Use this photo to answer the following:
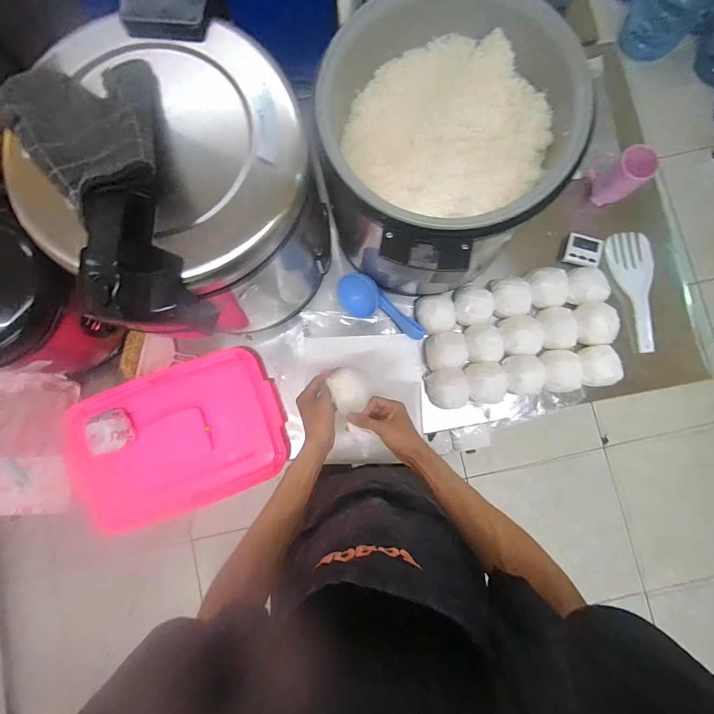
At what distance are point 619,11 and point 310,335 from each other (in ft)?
7.039

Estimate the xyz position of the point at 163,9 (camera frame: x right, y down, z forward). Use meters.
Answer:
(-0.230, -0.413, 0.410)

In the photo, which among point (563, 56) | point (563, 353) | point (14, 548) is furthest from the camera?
point (14, 548)

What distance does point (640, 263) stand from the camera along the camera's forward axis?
71.5 centimetres

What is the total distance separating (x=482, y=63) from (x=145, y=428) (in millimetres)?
899

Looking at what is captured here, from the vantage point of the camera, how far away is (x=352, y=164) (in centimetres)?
58.0

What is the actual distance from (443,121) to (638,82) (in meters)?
1.981

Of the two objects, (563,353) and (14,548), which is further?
(14,548)

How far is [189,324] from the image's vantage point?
448 millimetres

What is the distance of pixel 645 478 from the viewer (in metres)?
1.504

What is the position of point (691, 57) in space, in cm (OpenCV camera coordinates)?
(148.6, -133.3, 153.0)

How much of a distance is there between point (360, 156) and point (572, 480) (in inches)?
63.00

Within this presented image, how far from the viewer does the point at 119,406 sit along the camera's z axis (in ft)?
2.341

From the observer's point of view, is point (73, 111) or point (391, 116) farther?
point (391, 116)

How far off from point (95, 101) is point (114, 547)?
1.717 m

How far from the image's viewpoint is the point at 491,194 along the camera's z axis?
0.529m

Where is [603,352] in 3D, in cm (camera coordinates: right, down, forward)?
(49.3, -0.8, 68.8)

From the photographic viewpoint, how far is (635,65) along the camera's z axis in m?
1.688

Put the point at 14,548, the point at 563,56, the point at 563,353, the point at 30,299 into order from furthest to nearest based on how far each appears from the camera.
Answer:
1. the point at 14,548
2. the point at 563,353
3. the point at 30,299
4. the point at 563,56

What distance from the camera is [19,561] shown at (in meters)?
1.431

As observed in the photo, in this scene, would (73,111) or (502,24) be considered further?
(502,24)

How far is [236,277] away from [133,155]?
0.156 m

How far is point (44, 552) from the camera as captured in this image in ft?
4.786
